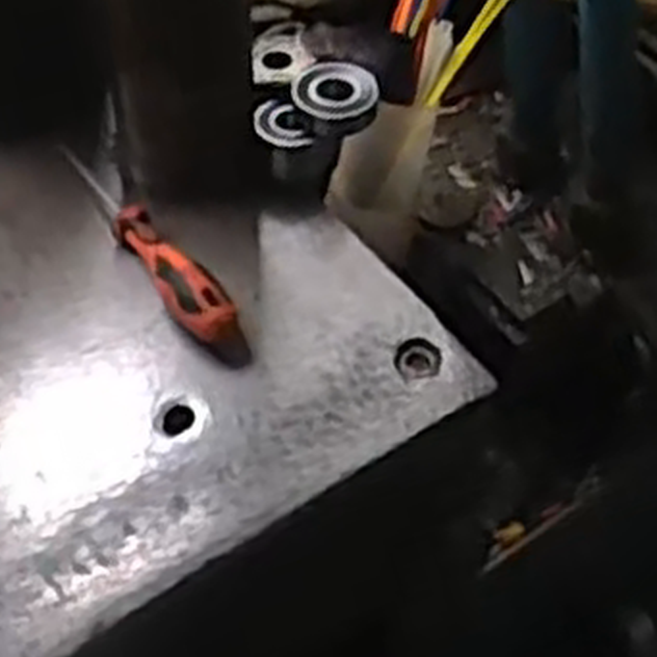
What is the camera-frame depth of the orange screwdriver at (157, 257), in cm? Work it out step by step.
Opposite edges: (73, 150), (228, 366)
Real span parallel to the image plane ≈ 12.0 cm
Apparent span = √((228 - 73)² + (366 - 150)²) = 266 px
Focal length ≈ 1320 px
Distance = focal length × real span / apparent span = 1320 × 12.0 / 266 = 59.5 cm
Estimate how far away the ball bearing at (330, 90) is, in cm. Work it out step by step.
Opposite edges: (290, 93), (380, 93)
Real span parallel to the image plane ≈ 4.2 cm
Apparent span = 380 - 290 = 90 px
Distance = focal length × real span / apparent span = 1320 × 4.2 / 90 = 61.6 cm
